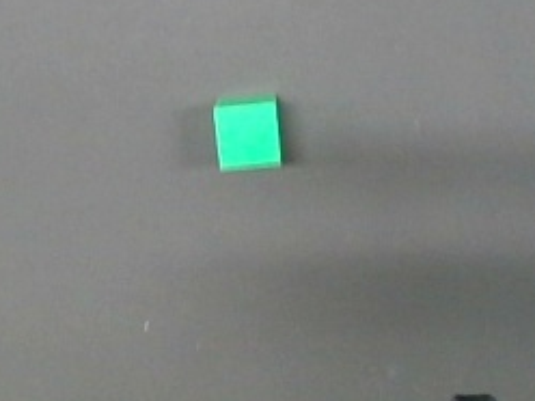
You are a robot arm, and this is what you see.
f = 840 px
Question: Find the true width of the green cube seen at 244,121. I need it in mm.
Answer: 37

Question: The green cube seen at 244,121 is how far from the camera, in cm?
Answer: 49.1

